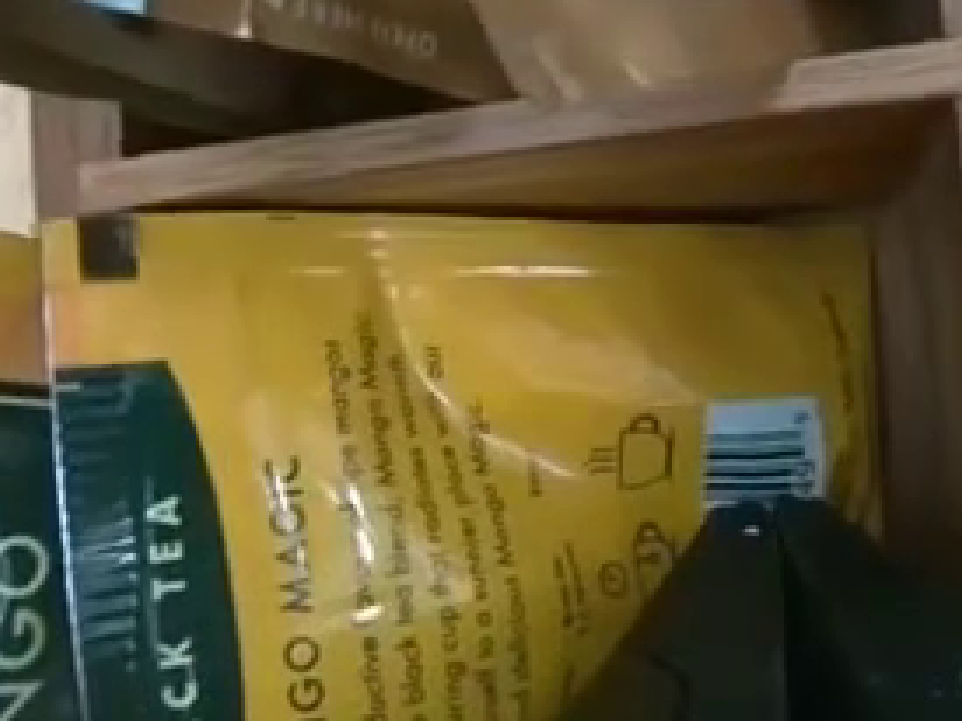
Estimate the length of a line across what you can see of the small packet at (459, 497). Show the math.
Real span ≈ 7.0 cm
Edge pixels: (64, 503), (876, 492)
Span in pixels = √((876 − 64)² + (503 − 492)²) = 812 px
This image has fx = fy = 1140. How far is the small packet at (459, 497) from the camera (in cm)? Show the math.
Depth = focal length × real span / span in pixels = 1140 × 7.0 / 812 = 9.8 cm
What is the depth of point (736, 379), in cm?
10.4
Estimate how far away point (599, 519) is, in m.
0.099
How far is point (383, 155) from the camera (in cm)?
9.1
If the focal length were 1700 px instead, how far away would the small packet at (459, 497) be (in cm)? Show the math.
Depth = focal length × real span / span in pixels = 1700 × 7.0 / 812 = 14.7 cm
